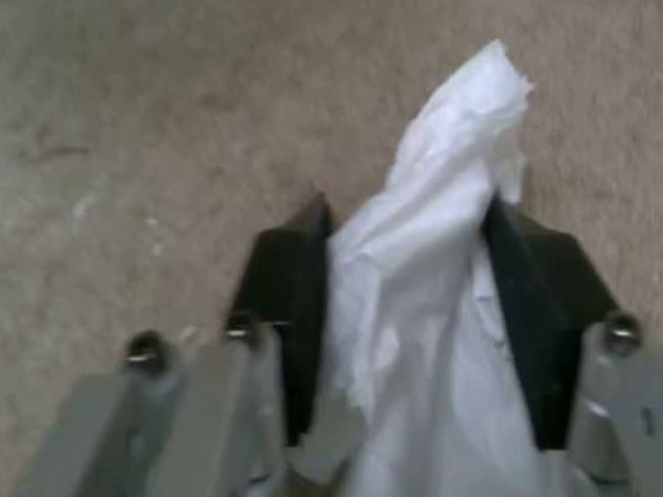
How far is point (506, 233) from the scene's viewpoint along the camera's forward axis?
0.12 m

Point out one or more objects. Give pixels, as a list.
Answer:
- paper [442, 188]

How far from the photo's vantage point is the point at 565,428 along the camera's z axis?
95 mm

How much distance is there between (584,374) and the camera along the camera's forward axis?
0.293 feet

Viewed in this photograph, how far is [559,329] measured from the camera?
3.60 inches

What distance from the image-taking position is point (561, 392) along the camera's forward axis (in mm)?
96
